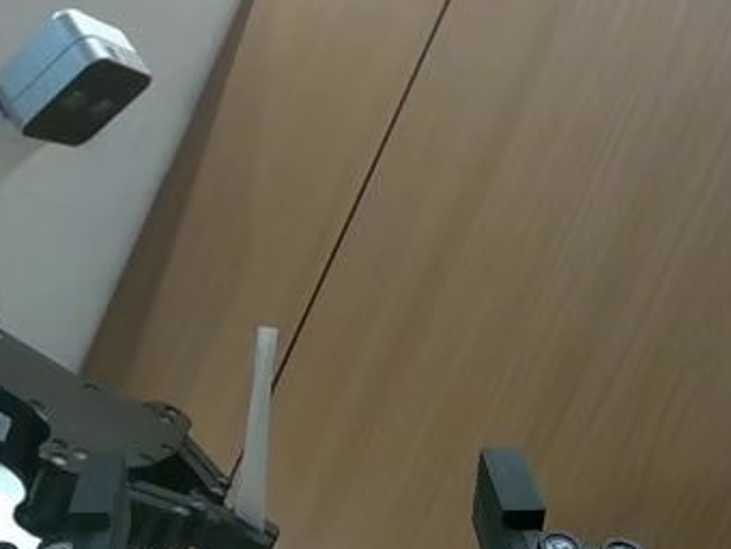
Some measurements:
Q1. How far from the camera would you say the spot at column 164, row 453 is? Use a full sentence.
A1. As far as I can tell, the spot at column 164, row 453 is 290mm from the camera.

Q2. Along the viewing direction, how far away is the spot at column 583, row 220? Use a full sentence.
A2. The distance from the camera to the spot at column 583, row 220 is 578mm.

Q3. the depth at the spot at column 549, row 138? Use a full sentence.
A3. From the lens, the spot at column 549, row 138 is about 615mm away.

